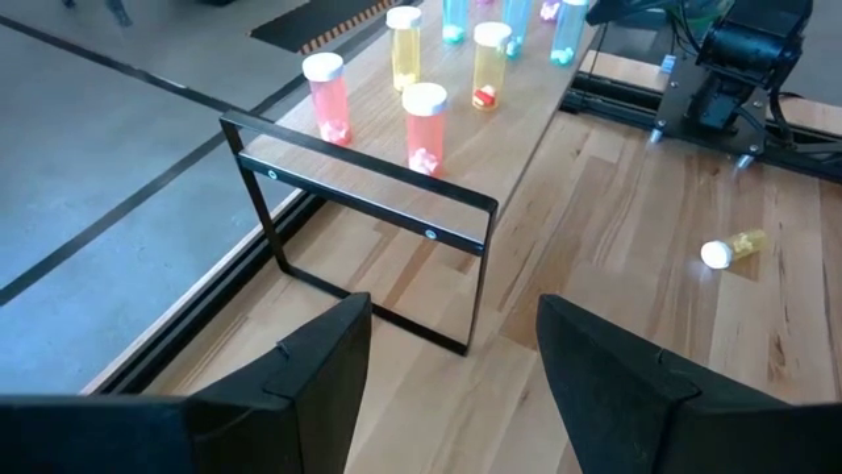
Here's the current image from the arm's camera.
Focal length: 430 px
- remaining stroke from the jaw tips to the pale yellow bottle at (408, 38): 10.8 inches.
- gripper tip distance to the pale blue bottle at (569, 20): 13.6 inches.
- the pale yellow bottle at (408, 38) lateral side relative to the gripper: Left.
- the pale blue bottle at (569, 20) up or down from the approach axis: Up.
